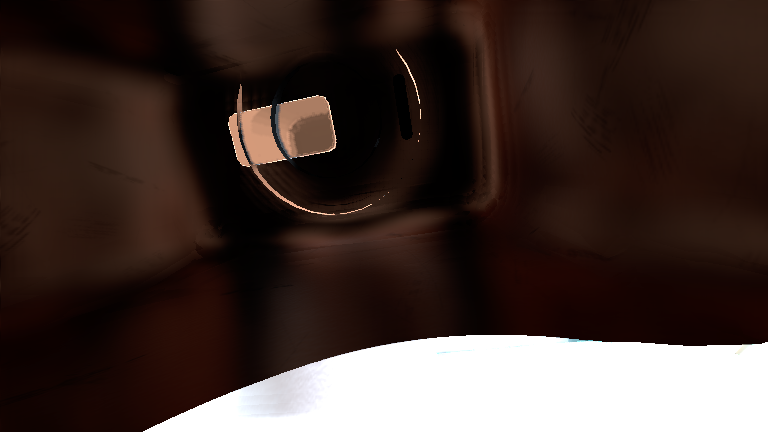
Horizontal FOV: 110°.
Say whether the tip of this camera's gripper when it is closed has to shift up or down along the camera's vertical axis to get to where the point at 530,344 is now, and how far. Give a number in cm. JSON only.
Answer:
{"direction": "down", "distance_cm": 4.4}

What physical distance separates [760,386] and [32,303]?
0.348m

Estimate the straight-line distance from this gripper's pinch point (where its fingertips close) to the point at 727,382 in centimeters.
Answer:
26.9

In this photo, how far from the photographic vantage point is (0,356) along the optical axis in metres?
0.027

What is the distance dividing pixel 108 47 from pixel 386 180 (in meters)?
0.052

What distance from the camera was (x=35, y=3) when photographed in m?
0.033

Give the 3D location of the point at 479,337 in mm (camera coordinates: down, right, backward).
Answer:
(27, 21, -60)

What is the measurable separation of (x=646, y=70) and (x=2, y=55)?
7.0 cm

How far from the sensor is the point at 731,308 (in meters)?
0.013

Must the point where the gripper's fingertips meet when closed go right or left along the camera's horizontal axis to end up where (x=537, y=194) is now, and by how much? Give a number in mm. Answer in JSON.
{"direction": "right", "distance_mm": 20}

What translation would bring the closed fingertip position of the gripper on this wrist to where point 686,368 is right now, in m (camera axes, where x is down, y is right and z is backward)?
(0.123, 0.211, -0.032)

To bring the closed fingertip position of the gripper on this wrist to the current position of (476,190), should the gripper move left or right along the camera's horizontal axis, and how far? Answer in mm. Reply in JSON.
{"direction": "right", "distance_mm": 19}

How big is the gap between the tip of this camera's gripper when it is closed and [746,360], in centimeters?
26.4

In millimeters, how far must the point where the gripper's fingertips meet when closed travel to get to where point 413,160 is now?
98

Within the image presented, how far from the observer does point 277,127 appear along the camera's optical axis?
0.061 m

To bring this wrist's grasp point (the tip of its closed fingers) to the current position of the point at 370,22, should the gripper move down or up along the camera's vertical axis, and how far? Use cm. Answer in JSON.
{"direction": "up", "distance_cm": 1.9}

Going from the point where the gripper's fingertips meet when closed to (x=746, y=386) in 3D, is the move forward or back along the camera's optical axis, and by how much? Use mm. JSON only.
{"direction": "forward", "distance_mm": 25}

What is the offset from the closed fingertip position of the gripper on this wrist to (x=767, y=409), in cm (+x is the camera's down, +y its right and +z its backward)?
(14.5, 25.3, -2.2)

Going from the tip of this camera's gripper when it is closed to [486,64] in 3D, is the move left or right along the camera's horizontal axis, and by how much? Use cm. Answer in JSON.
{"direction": "right", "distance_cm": 1.8}

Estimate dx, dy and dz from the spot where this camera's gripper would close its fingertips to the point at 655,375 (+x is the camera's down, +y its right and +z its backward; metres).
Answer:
(0.129, 0.191, -0.034)
